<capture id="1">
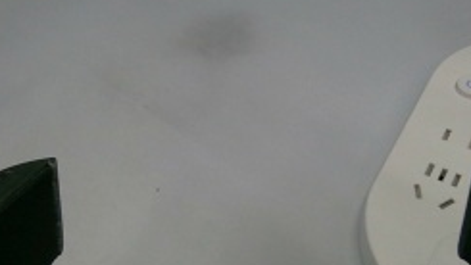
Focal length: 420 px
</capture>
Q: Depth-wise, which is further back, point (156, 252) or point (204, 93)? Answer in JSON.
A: {"estimate": "point (204, 93)"}
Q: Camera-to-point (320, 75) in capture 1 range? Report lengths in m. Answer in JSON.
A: {"estimate_m": 0.300}
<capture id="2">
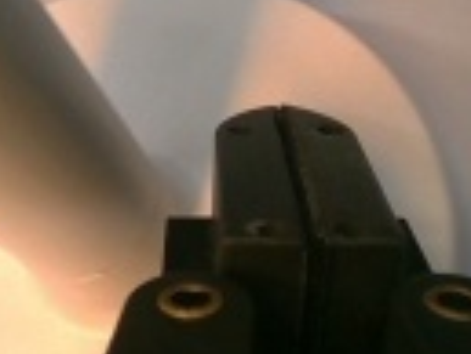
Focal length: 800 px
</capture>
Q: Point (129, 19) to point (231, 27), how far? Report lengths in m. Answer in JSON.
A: {"estimate_m": 0.019}
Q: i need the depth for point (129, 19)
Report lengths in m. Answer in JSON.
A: {"estimate_m": 0.141}
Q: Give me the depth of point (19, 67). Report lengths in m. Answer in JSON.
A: {"estimate_m": 0.068}
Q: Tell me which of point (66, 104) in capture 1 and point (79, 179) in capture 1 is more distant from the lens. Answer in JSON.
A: {"estimate": "point (66, 104) in capture 1"}
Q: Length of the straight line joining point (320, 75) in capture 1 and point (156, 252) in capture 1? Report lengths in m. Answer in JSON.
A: {"estimate_m": 0.164}
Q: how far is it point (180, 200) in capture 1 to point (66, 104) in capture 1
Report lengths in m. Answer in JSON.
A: {"estimate_m": 0.137}
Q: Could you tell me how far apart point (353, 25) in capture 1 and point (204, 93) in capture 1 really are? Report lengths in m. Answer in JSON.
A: {"estimate_m": 0.124}
